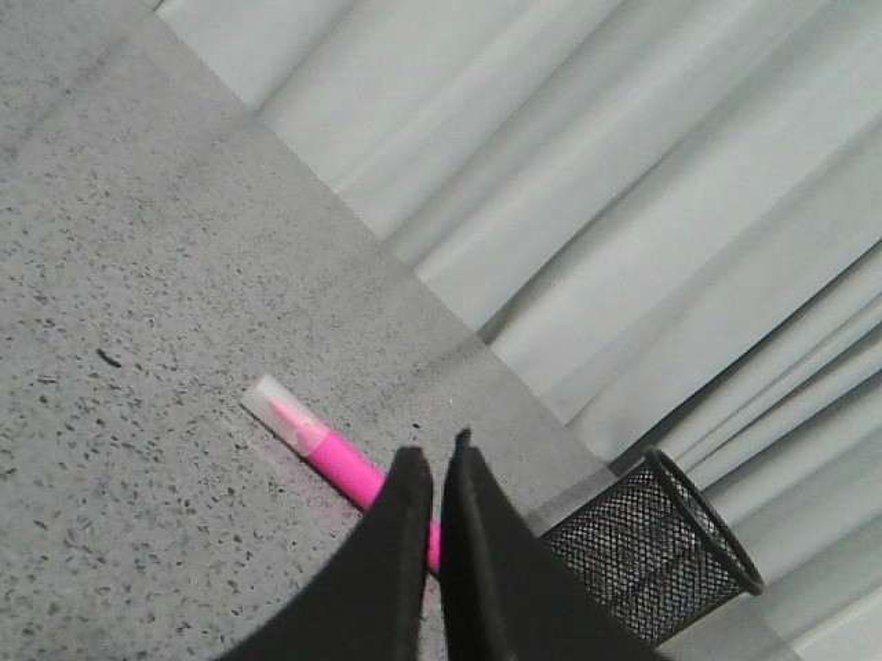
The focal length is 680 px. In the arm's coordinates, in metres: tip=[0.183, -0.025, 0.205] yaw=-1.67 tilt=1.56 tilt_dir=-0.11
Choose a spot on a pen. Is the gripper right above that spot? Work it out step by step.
Pen: pixel (331, 459)
Spot straight below the gripper: below the image
Gap right in the image ≈ 0.031 m
Gap up in the image ≈ 0.140 m
Image right, in the arm's axes = (cos(yaw), sin(yaw)) = (cos(-1.67), sin(-1.67)) = (-0.099, -0.995)
Image up, in the arm's axes = (-sin(yaw), cos(yaw)) = (0.995, -0.099)
Move = gap right · image right + gap up · image up = 0.031 · (-0.099, -0.995) + 0.140 · (0.995, -0.099) = (0.136, -0.045) m
Goal = tip + move = (0.183, -0.025) + (0.136, -0.045) = (0.319, -0.070) m
Length of the move = √(0.136² + (-0.045)²) = 0.143 m
Lined up (within 0.02 m)? 0.143 ≥ 0.02, so no
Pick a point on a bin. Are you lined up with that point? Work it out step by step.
Bin: pixel (649, 552)
Spot straight below the gripper: below the image
Gap right in the image ≈ 0.192 m
Gap up in the image ≈ 0.174 m
Image right, in the arm's axes = (cos(yaw), sin(yaw)) = (cos(-1.67), sin(-1.67)) = (-0.099, -0.995)
Image up, in the arm's axes = (-sin(yaw), cos(yaw)) = (0.995, -0.099)
Move = gap right · image right + gap up · image up = 0.192 · (-0.099, -0.995) + 0.174 · (0.995, -0.099) = (0.154, -0.208) m
Goal = tip + move = (0.183, -0.025) + (0.154, -0.208) = (0.337, -0.233) m
Length of the move = √(0.154² + (-0.208)²) = 0.259 m
Lined up (within 0.02 m)? 0.259 ≥ 0.02, so no
